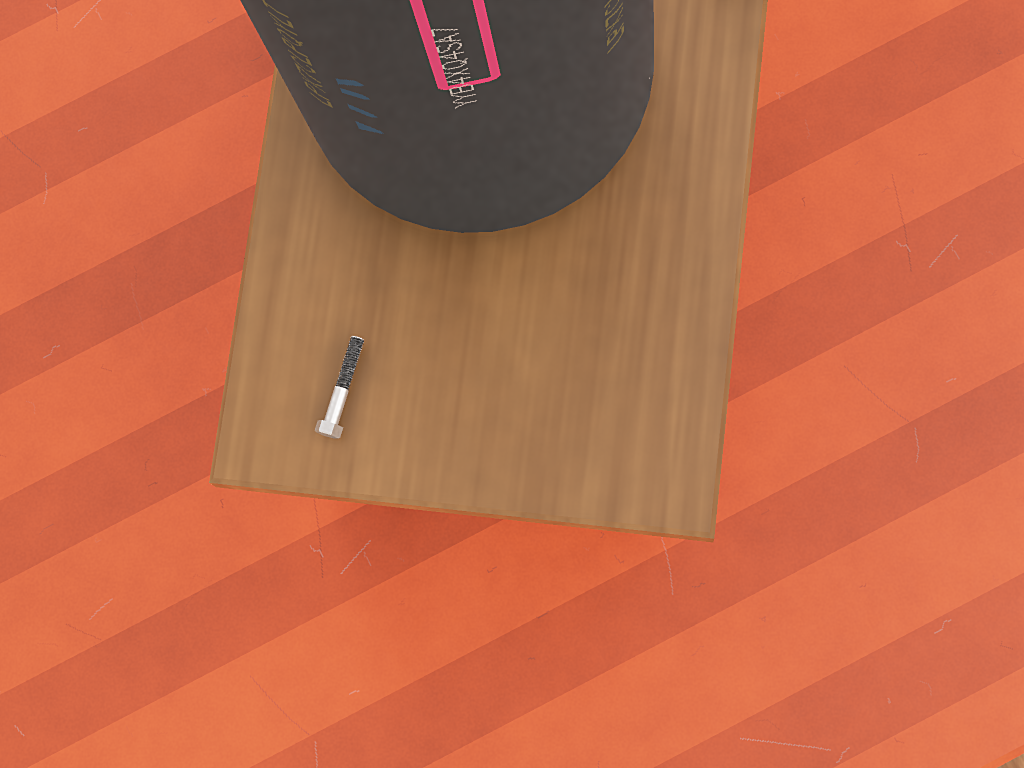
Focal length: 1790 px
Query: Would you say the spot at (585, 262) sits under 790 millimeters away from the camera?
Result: Yes
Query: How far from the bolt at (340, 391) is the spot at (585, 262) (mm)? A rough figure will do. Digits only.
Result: 56
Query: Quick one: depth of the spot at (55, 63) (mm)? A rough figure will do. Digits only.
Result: 492
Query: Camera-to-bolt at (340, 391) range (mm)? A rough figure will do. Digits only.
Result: 356
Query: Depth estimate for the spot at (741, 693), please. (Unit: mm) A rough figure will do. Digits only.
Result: 442
